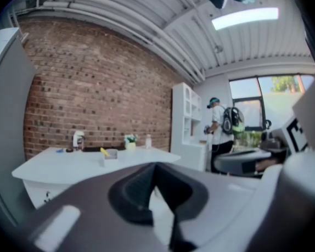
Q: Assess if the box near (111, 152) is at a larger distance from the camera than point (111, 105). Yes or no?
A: no
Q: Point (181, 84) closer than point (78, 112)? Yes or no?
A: no
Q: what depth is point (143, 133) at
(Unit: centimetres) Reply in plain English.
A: From the viewpoint of this photo, point (143, 133) is 120.2 centimeters away.
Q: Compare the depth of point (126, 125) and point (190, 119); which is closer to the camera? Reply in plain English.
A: Between point (126, 125) and point (190, 119), the one closer to the camera is point (126, 125).
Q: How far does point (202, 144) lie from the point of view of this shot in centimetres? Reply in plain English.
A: The camera is separated from point (202, 144) by 133.6 centimeters.
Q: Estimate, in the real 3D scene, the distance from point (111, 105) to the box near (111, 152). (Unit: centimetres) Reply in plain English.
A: As the crow flies, point (111, 105) to the box near (111, 152) is 59.0 centimeters.
